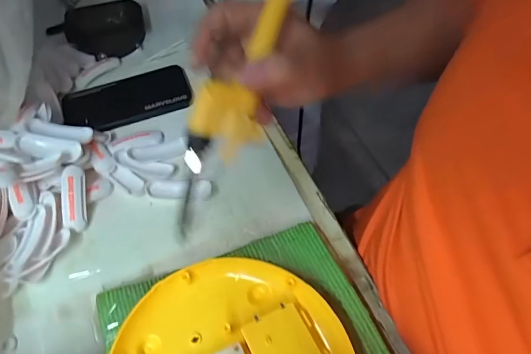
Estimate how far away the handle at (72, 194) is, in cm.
38.2
